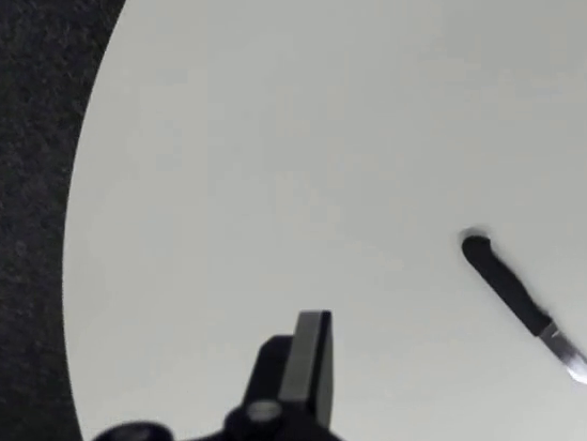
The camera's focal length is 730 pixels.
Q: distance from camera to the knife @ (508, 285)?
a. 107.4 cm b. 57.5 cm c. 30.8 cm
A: b
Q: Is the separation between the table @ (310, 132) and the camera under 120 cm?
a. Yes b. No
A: a
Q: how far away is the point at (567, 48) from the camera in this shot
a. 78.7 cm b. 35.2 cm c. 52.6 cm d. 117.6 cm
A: c
